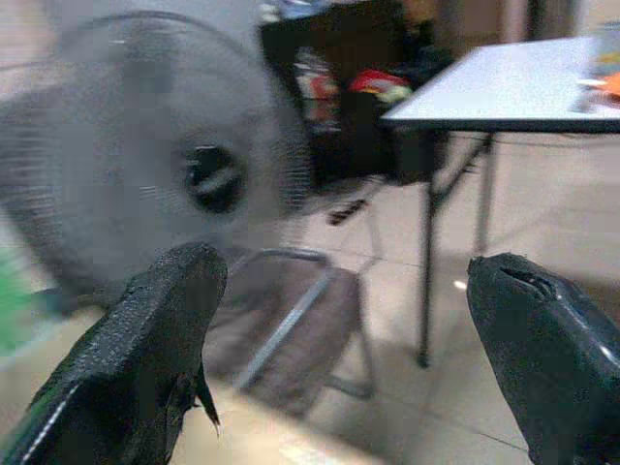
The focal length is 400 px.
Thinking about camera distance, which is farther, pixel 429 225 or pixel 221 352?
pixel 429 225

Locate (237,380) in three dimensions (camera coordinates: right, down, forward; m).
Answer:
(-0.113, 0.219, 0.585)

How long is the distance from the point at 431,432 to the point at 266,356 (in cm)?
47.9

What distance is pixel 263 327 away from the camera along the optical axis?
68.1cm

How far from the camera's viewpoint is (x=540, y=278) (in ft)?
0.253

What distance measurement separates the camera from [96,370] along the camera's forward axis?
2.20 inches

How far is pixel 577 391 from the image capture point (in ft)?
0.207

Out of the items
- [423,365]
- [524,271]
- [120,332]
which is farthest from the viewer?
[423,365]

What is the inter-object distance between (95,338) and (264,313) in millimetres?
666

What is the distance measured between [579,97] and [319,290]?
521 mm

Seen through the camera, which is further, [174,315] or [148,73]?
[148,73]

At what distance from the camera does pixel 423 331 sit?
37.38 inches

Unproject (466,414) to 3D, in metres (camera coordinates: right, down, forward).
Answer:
(0.340, 0.406, 0.880)

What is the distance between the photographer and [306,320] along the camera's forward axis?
691 mm

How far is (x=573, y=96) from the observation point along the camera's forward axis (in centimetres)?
60.4

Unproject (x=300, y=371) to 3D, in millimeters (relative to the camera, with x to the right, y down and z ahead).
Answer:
(-21, 224, 637)

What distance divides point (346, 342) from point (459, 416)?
0.352m

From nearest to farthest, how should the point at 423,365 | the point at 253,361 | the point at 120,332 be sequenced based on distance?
the point at 120,332, the point at 253,361, the point at 423,365

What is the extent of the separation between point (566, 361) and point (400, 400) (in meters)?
0.960

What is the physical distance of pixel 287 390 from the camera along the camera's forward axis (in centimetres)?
61.3

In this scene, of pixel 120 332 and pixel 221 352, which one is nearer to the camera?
pixel 120 332

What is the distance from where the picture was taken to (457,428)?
0.859 meters
